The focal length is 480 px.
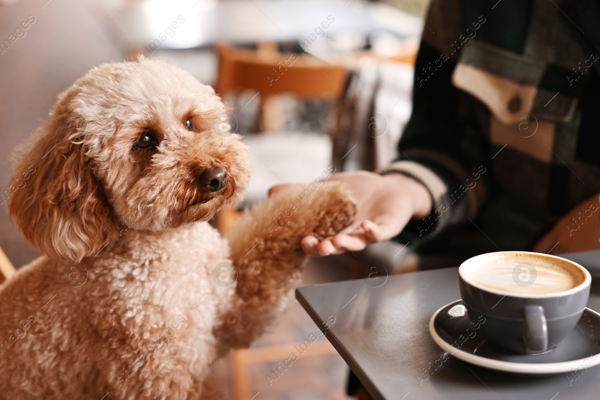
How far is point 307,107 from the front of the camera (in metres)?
4.28

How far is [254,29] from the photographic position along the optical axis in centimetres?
300

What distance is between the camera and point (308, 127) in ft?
13.8

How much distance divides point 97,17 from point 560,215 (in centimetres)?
308

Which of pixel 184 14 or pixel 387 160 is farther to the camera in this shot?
pixel 184 14

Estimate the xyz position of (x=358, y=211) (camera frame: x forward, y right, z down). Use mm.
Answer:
(917, 110, 21)

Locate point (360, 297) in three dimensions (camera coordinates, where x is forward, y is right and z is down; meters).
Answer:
(0.61, 0.08, 0.12)

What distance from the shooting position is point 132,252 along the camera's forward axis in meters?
0.76

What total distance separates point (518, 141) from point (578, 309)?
780 millimetres

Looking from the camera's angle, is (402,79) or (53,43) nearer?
(402,79)

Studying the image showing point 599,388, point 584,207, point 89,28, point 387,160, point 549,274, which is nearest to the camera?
point 599,388

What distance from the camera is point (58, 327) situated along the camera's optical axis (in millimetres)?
740

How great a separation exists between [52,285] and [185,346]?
23 centimetres

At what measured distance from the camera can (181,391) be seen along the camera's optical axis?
2.43 ft

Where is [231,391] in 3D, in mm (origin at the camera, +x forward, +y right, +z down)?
(1742, -248, 688)

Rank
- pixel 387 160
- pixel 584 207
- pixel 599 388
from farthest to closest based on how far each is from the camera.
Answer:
pixel 387 160
pixel 584 207
pixel 599 388

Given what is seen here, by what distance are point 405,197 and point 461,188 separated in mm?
268

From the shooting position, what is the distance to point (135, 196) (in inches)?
28.7

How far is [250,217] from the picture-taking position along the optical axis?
933mm

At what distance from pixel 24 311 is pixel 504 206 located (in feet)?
3.51

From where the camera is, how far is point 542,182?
3.74 ft

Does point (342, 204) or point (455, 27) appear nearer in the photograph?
point (342, 204)

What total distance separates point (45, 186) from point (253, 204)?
0.38m
